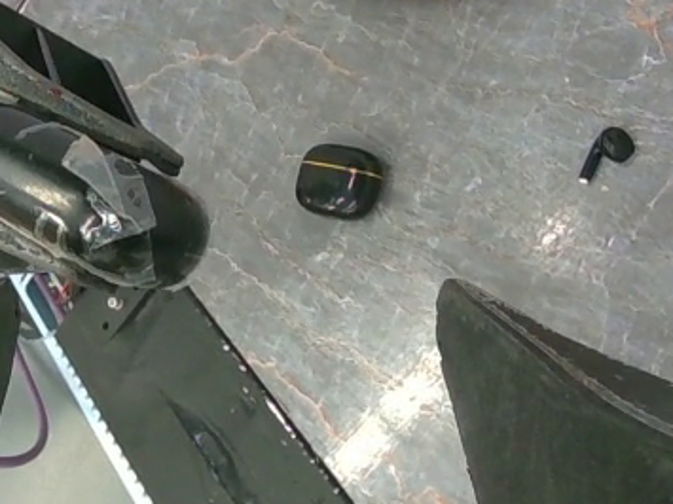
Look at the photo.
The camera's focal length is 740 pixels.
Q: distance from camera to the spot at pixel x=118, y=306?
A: about 53.5 cm
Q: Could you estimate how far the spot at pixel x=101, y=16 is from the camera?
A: about 60.2 cm
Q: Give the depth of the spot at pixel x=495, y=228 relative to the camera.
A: about 41.7 cm
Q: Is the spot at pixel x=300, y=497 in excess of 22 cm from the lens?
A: yep
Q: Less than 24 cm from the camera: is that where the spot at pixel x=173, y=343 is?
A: nope
